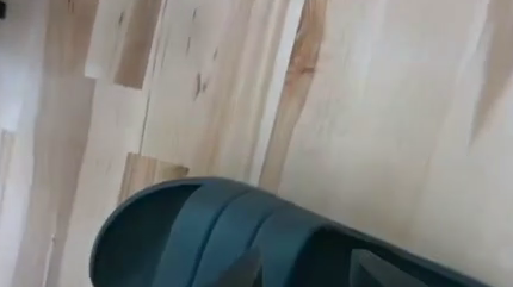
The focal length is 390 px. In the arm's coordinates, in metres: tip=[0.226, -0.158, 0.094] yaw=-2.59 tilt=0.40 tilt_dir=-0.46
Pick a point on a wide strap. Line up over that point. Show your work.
Wide strap: pixel (288, 242)
Where the gripper would land: (334, 242)
Gap right in the image ≈ -0.019 m
Gap up in the image ≈ 0.001 m
Image right, in the arm's axes = (cos(yaw), sin(yaw)) = (cos(-2.59), sin(-2.59)) = (-0.852, -0.524)
Image up, in the arm's axes = (-sin(yaw), cos(yaw)) = (0.524, -0.852)
Move = gap right × image right + gap up × image up = -0.019 × (-0.852, -0.524) + 0.001 × (0.524, -0.852) = (0.017, 0.009) m
Goal = tip + move = (0.226, -0.158) + (0.017, 0.009) = (0.243, -0.149) m
Length of the move = √(0.017² + 0.009²) = 0.019 m
Lined up before moving (within 0.02 m)? 0.019 < 0.02, so yes
